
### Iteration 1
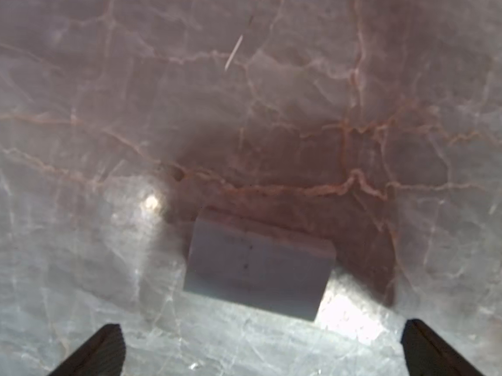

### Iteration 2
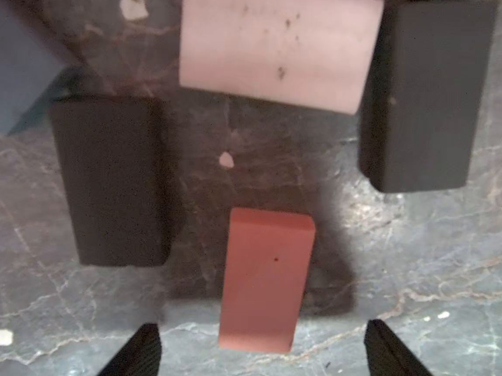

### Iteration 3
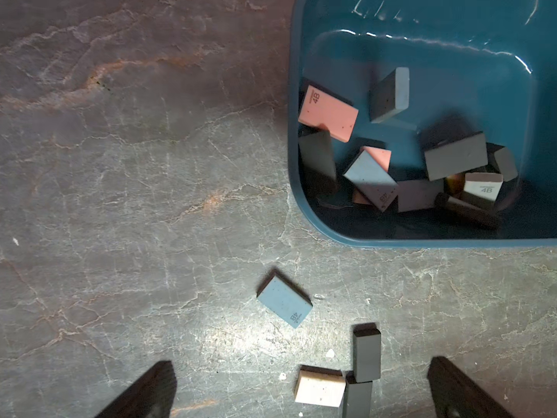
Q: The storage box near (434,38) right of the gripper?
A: Yep
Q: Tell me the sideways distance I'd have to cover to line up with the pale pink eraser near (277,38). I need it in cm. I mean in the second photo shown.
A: The lateral shift required before the jaws line up with the pale pink eraser near (277,38) is 0.3 centimeters to the right.
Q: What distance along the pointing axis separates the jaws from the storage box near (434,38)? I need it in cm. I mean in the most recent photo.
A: Depth-wise, along the approach, the storage box near (434,38) lies in front of the fingers by 19.2 centimeters.
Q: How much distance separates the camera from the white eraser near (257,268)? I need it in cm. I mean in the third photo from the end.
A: The white eraser near (257,268) is at a depth of 9.1 centimeters.
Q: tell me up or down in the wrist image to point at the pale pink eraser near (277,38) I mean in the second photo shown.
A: To aim directly at the pale pink eraser near (277,38), the end effector must shift, in its own camera frame, up.
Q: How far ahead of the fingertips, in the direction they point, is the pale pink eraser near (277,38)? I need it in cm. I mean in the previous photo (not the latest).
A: The approach-axis offset between the TCP and the pale pink eraser near (277,38) is 1.0 centimeters.
